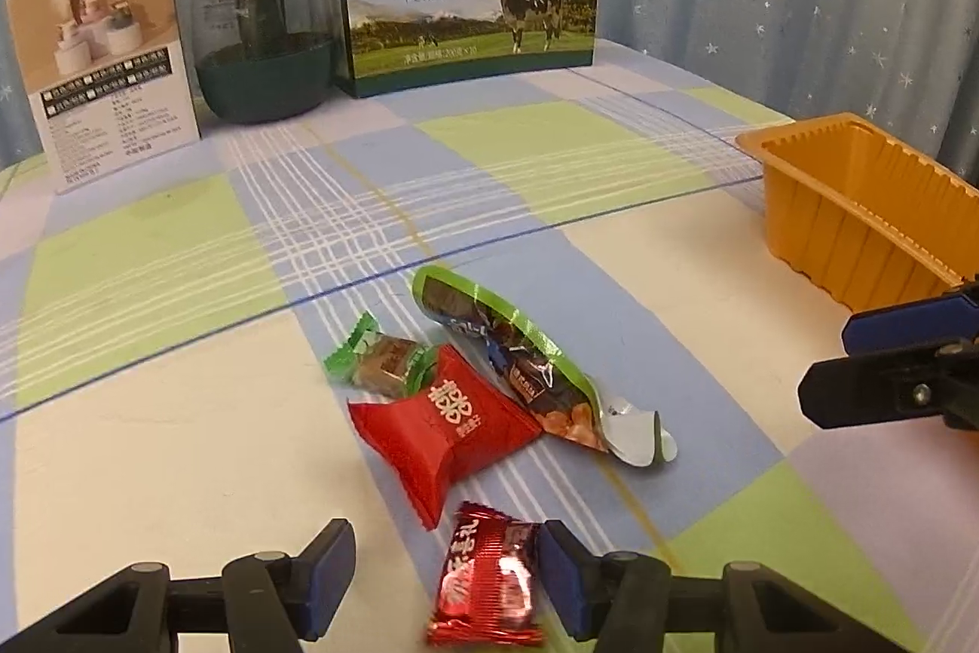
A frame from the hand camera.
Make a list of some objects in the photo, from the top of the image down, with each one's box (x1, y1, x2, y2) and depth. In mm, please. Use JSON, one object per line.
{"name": "green snack packet", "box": [411, 265, 677, 467], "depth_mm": 188}
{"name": "green snack packet", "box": [323, 311, 437, 398], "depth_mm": 213}
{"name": "red candy packet", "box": [347, 345, 541, 529], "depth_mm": 171}
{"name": "red candy packet", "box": [427, 502, 543, 645], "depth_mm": 151}

